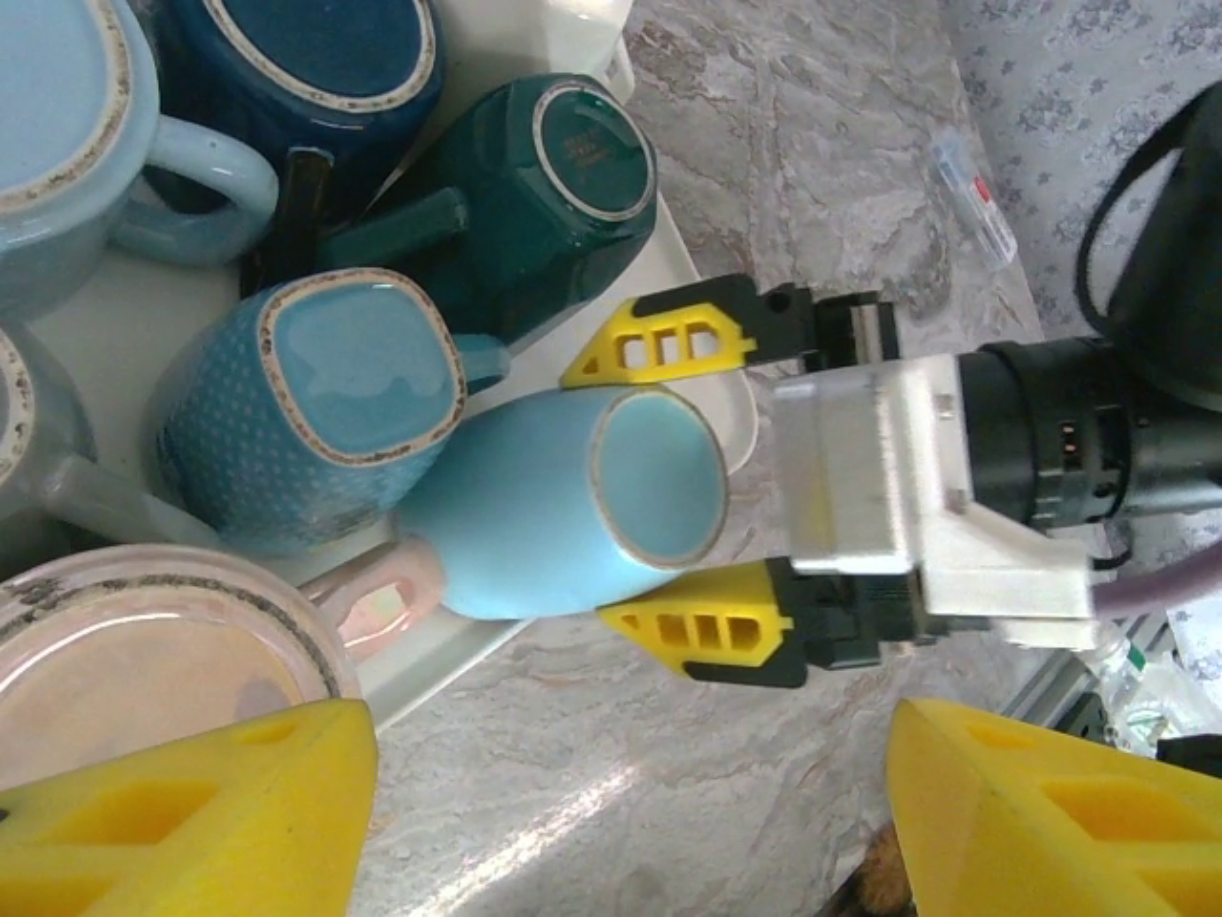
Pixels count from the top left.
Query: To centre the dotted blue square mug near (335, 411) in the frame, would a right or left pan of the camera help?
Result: Left.
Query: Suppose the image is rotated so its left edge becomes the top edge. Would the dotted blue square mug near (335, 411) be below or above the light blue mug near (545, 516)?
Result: Above.
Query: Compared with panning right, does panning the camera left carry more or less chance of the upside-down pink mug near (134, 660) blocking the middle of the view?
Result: More.
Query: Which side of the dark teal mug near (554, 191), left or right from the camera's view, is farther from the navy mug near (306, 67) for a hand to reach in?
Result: Right.
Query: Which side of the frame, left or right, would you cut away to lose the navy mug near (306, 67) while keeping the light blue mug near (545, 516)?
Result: Left.
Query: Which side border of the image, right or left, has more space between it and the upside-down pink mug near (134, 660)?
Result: Right.
